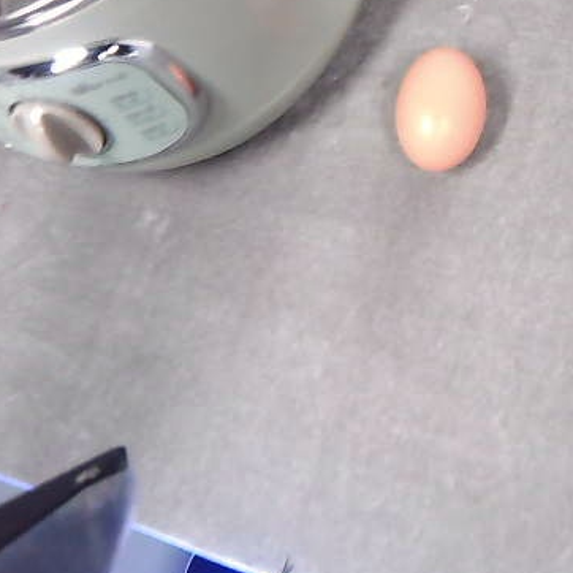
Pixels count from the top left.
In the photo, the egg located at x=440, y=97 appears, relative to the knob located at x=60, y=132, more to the right.
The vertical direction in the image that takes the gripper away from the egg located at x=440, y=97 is down.
